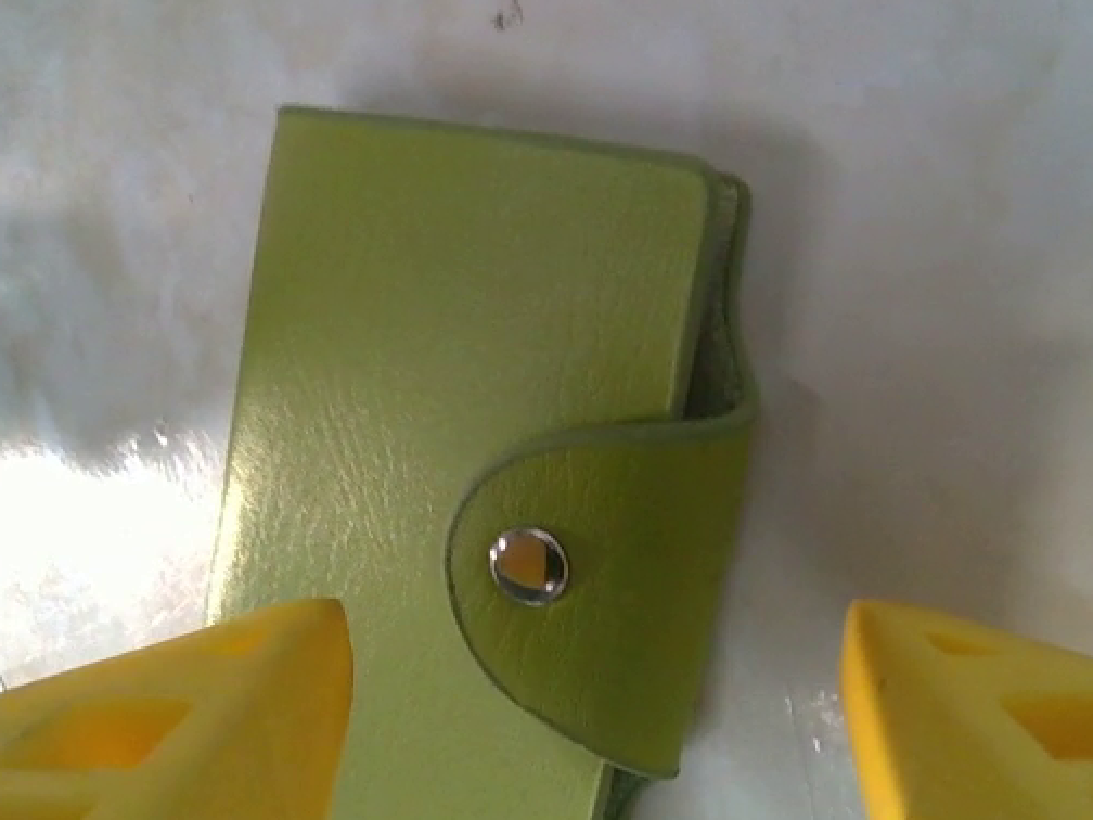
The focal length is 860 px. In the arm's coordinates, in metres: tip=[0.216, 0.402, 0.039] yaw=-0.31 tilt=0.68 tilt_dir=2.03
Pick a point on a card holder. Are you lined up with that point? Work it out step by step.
Card holder: pixel (471, 376)
Going straight down, the gripper lands at: (642, 614)
Offset right in the picture ≈ -0.024 m
Offset up in the picture ≈ 0.028 m
Picture right, in the arm's axes = (cos(yaw), sin(yaw)) = (cos(-0.31), sin(-0.31)) = (0.952, -0.305)
Picture up, in the arm's axes = (-sin(yaw), cos(yaw)) = (0.305, 0.952)
Move = offset right * picture right + offset up * picture up = -0.024 * (0.952, -0.305) + 0.028 * (0.305, 0.952) = (-0.014, 0.034) m
Target = tip + move = (0.216, 0.402) + (-0.014, 0.034) = (0.202, 0.436) m
Distance to move = sqrt((-0.014)^2 + 0.034^2) = 0.037 m
Lined up (within 0.02 m)? 0.037 >= 0.02, so no
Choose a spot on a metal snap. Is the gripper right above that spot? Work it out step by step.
Metal snap: pixel (530, 565)
Going straight down, the gripper lands at: (642, 614)
Offset right in the picture ≈ -0.013 m
Offset up in the picture ≈ 0.005 m
Picture right, in the arm's axes = (cos(yaw), sin(yaw)) = (cos(-0.31), sin(-0.31)) = (0.952, -0.305)
Picture up, in the arm's axes = (-sin(yaw), cos(yaw)) = (0.305, 0.952)
Move = offset right * picture right + offset up * picture up = -0.013 * (0.952, -0.305) + 0.005 * (0.305, 0.952) = (-0.011, 0.009) m
Target = tip + move = (0.216, 0.402) + (-0.011, 0.009) = (0.205, 0.411) m
Distance to move = sqrt((-0.011)^2 + 0.009^2) = 0.014 m
Lined up (within 0.02 m)? 0.014 < 0.02, so yes
